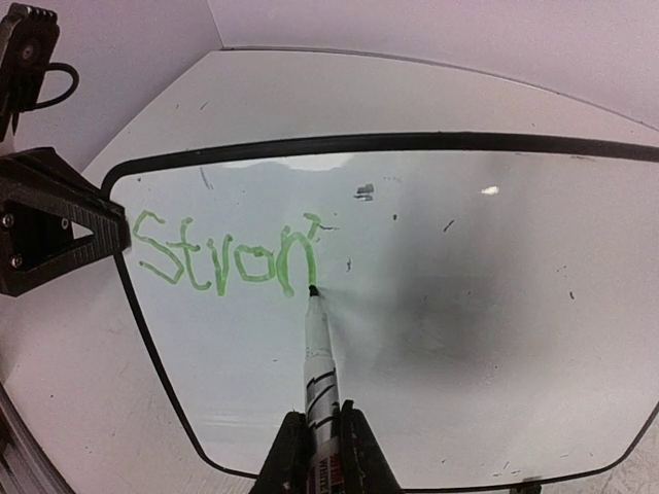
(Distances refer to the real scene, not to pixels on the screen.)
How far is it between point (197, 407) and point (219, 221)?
11.6 cm

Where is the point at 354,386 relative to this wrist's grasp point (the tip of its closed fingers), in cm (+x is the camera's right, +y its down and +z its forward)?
(1.3, 1.3, 6.2)

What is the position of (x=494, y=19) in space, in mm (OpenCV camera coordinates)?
(256, -340, 406)

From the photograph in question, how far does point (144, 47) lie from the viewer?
1.770 ft

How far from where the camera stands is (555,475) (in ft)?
0.56

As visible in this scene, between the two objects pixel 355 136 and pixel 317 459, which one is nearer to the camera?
pixel 317 459

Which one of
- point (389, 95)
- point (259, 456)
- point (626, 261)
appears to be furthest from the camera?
point (389, 95)

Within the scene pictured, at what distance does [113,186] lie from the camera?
0.438 feet

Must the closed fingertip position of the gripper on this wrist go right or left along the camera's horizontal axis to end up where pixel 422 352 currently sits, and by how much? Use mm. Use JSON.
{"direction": "right", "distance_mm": 41}

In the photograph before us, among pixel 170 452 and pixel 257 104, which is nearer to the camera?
pixel 170 452

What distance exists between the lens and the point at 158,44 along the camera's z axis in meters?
0.56

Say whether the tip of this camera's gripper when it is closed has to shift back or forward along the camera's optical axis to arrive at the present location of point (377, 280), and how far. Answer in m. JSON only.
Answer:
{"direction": "forward", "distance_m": 0.037}

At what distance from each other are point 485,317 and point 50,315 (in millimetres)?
464

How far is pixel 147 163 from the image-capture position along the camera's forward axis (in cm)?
12.7

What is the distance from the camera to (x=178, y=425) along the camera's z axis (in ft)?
0.85

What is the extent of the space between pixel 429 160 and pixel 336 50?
0.59 metres

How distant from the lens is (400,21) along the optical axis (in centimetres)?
48.8

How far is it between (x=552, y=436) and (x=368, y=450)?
16.3 cm

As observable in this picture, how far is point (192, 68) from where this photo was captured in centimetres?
64.2

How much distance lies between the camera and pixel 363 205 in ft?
0.40

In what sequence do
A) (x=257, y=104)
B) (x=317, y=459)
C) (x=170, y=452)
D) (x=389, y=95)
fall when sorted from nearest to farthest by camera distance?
(x=317, y=459) → (x=170, y=452) → (x=389, y=95) → (x=257, y=104)

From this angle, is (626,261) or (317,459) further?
(626,261)

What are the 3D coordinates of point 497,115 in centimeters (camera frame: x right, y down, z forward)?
(22.7, -17.2, 39.9)

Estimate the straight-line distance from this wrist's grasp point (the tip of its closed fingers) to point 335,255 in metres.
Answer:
0.06

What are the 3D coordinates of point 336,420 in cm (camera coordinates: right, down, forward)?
(0.4, 4.5, 8.6)

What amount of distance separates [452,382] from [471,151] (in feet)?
0.34

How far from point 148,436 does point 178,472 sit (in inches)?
1.73
